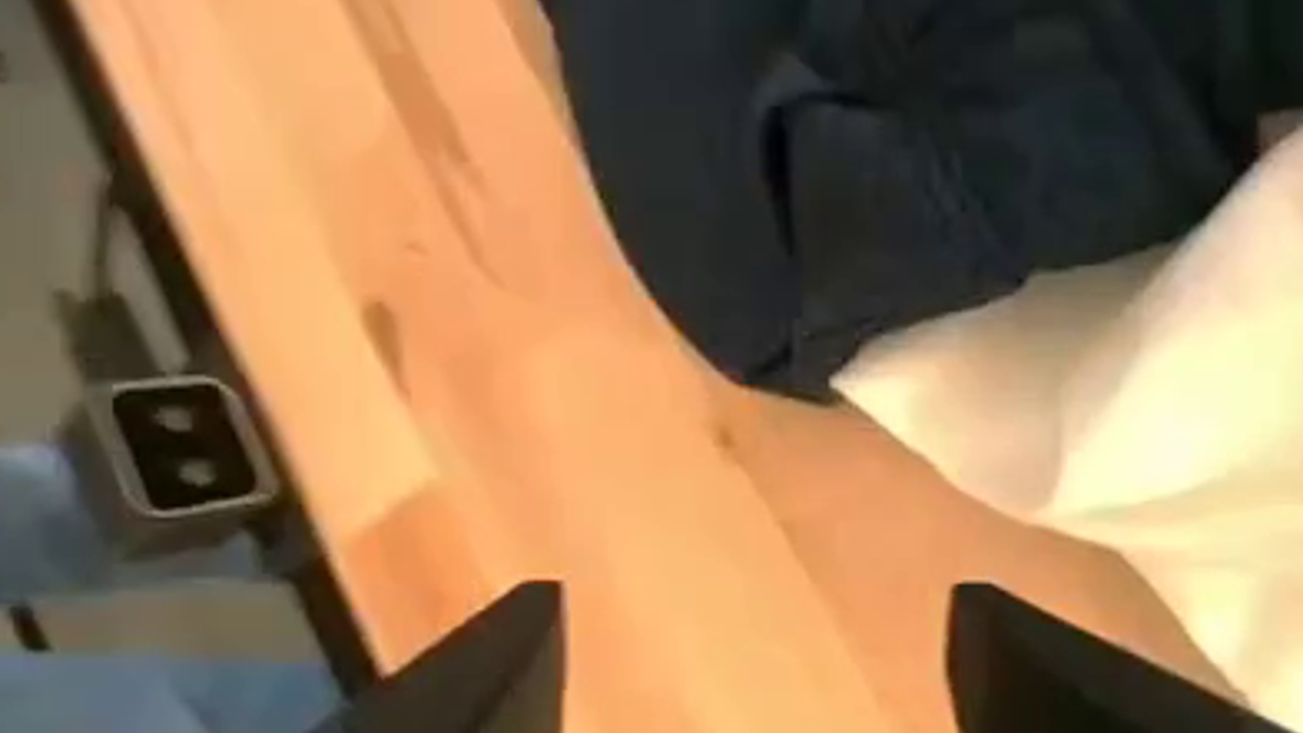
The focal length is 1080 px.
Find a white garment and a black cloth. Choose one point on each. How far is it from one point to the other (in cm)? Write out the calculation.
White garment: at (1221, 399), depth ≈ 19.8 cm
Black cloth: at (830, 157), depth ≈ 21.3 cm
Offset across the image ≈ 8.5 cm
Depth offset = 21.3 − 19.8 = 1.5 cm
Straight-line distance = √(offset across the image² + depth offset²) = √(8.5² + 1.5²) = 8.6 cm
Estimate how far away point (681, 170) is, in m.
0.250
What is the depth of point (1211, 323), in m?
0.193
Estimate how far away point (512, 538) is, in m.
0.309
